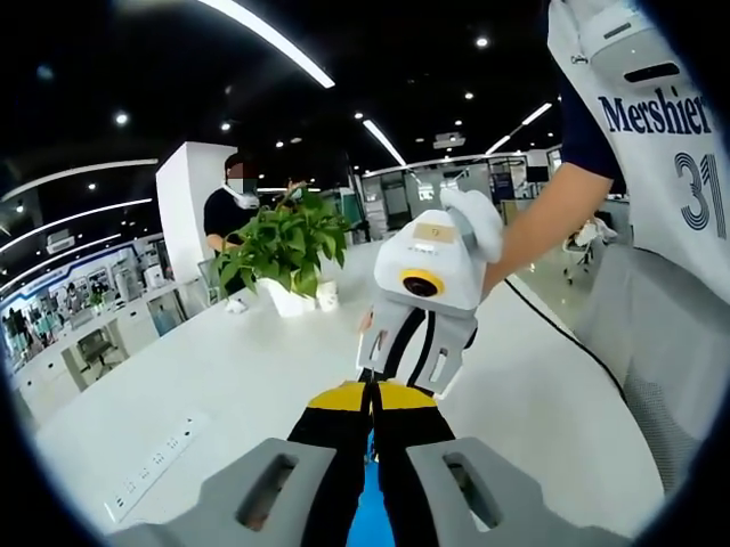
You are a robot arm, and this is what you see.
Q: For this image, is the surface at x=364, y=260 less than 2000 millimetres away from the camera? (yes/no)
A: yes
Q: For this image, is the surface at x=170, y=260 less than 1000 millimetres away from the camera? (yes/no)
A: no
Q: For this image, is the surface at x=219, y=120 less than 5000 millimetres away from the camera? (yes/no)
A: yes
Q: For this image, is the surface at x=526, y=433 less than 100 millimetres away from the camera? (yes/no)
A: no
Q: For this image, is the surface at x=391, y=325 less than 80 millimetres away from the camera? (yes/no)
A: no
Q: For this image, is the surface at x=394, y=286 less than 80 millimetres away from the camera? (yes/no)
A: no
